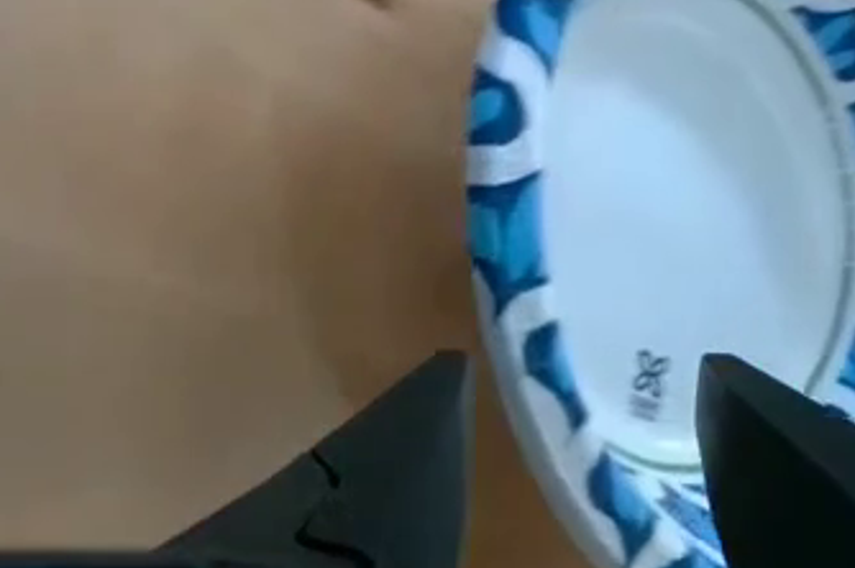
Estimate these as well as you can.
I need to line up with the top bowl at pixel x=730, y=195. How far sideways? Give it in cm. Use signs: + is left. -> -4.9
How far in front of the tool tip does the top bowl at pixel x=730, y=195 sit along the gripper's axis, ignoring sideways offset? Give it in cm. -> 13.4
